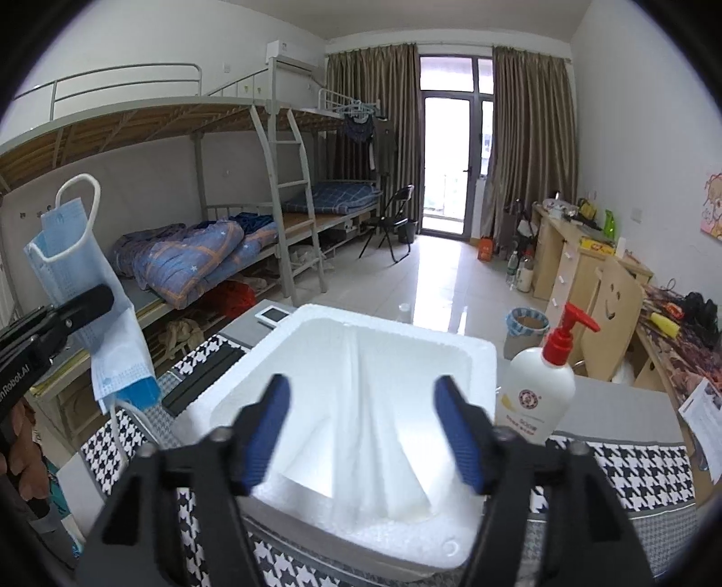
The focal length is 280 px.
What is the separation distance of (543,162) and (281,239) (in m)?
3.014

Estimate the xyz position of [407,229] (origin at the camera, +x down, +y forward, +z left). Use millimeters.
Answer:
(-904, 3095, -529)

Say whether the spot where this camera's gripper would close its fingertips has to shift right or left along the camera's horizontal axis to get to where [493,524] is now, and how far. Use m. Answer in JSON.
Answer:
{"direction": "right", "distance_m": 0.027}

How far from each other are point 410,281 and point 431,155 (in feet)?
6.456

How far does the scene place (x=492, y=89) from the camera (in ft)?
7.658

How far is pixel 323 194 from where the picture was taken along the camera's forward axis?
3.107 meters

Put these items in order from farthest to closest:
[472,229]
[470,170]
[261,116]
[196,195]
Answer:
1. [472,229]
2. [470,170]
3. [196,195]
4. [261,116]

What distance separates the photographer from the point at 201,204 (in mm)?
2119

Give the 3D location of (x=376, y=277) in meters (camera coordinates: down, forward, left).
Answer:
(-0.263, 2.443, -0.132)

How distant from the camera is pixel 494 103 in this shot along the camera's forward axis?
2.329 metres

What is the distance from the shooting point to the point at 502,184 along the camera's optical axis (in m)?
2.720

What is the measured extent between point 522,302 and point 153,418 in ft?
8.009

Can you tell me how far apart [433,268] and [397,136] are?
186.5cm

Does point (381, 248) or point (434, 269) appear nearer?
point (434, 269)

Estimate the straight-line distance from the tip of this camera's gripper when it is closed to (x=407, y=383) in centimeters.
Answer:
11.0

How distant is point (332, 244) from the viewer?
115.90 inches

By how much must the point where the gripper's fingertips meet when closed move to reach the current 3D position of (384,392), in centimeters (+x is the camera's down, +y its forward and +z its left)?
(4.0, 11.3, -1.9)

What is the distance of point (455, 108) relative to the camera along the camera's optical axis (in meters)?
2.704

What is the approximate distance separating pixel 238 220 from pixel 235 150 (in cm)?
123.0

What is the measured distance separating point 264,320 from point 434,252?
281.7 cm

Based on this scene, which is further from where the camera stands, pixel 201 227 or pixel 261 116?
pixel 201 227

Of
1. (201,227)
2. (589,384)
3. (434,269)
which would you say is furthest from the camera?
(434,269)

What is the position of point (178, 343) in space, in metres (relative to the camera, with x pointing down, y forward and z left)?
(0.221, 1.418, 1.117)

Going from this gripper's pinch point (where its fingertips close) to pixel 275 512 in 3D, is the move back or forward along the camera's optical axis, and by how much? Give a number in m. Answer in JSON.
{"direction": "back", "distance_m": 0.028}

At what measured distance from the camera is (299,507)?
0.098 meters

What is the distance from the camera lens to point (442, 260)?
283.6 cm

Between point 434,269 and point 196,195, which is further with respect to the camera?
point 434,269
